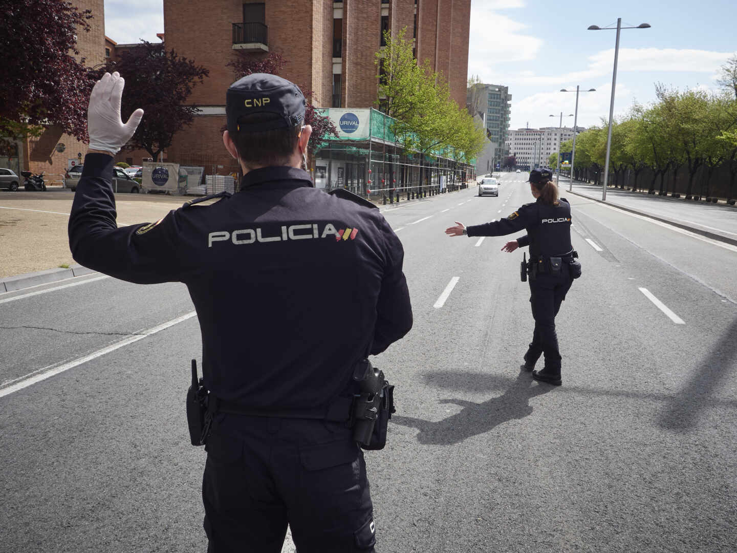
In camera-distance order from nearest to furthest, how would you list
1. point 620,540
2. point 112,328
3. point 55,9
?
point 620,540 < point 112,328 < point 55,9

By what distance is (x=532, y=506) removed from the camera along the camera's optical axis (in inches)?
129

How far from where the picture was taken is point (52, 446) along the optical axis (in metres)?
3.86

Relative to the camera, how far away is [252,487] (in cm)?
167

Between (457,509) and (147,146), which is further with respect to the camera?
(147,146)

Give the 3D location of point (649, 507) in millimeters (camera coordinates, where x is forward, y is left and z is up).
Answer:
(3277, -1626, -1336)

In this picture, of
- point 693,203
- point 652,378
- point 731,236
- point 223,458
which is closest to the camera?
point 223,458

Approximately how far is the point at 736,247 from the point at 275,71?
23.3m

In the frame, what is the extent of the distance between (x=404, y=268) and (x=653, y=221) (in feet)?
62.9

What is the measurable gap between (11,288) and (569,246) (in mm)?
8329

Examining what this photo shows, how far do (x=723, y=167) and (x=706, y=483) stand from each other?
5918cm

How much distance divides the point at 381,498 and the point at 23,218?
17269mm

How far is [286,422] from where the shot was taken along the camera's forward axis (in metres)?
1.68

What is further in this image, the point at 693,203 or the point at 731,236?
the point at 693,203

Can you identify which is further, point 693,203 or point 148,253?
point 693,203

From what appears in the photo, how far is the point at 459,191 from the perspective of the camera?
65375 millimetres

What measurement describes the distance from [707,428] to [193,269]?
4.30 meters

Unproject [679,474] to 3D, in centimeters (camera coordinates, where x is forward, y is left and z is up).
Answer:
(366, -201, -128)

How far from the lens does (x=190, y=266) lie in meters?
1.71

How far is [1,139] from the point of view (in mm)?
16766

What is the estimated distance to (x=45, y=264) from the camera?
34.4ft

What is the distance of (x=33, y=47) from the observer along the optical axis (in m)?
13.2

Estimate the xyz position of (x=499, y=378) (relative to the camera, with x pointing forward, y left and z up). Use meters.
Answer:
(5.45, -1.26, -0.98)
